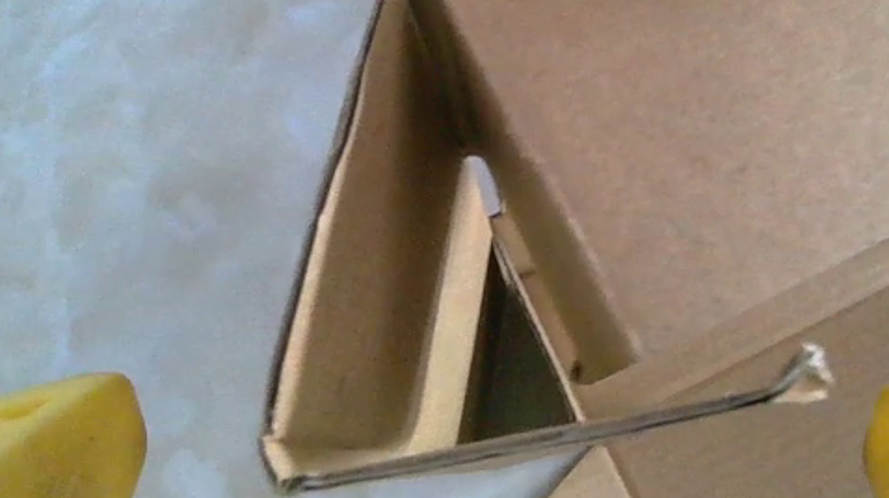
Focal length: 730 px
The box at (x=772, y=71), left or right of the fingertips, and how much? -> 0.026 m right
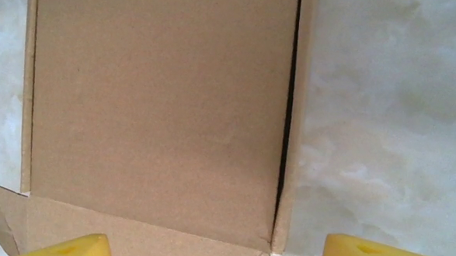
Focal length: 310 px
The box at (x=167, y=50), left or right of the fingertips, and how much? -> 0.023 m left
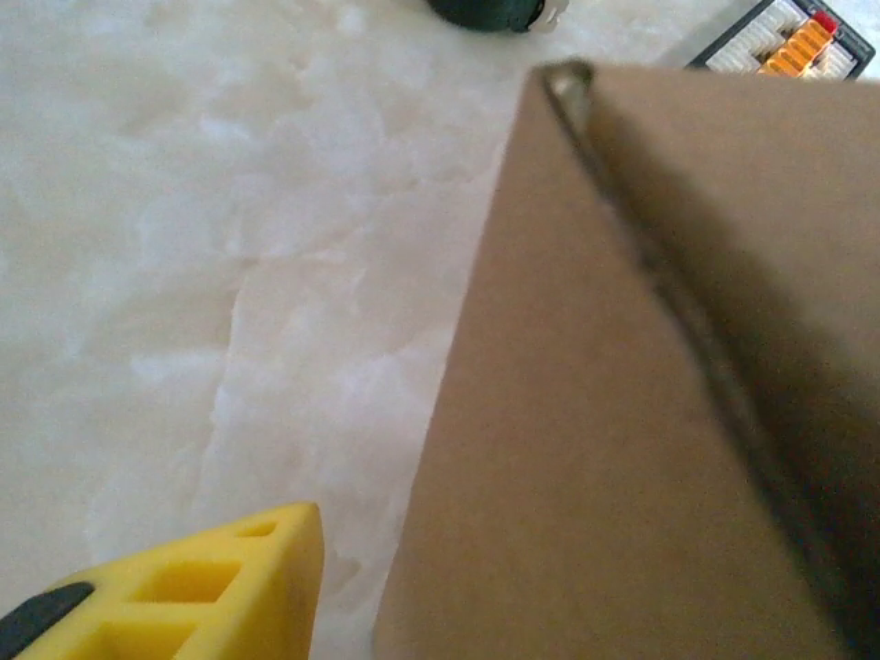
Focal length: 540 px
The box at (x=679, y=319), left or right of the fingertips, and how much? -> 0.020 m right
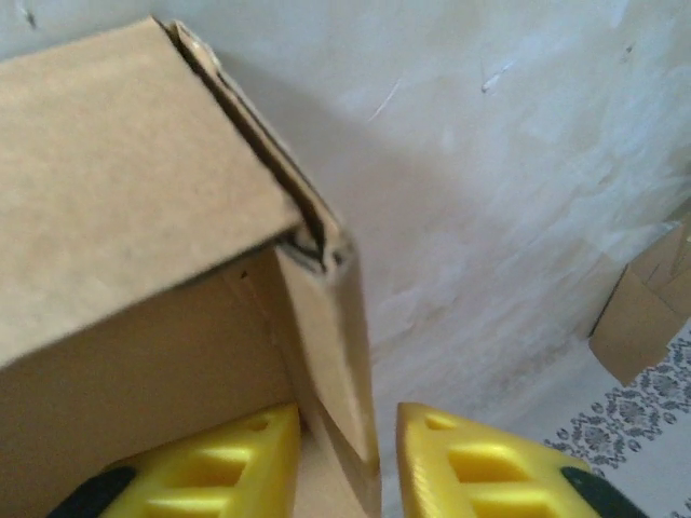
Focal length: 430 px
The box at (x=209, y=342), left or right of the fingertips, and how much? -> 0.035 m left
